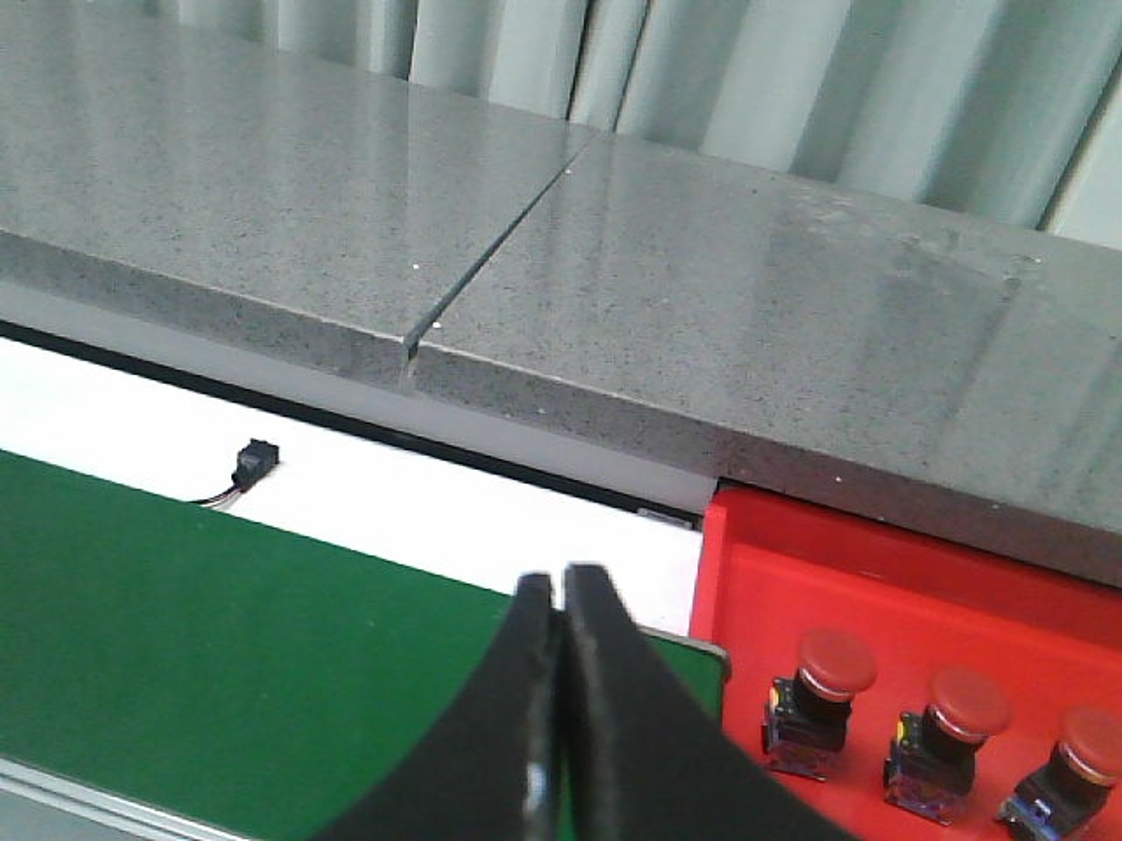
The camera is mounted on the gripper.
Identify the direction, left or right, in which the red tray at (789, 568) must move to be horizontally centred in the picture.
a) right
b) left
b) left
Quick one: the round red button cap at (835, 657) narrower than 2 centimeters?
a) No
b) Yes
a) No
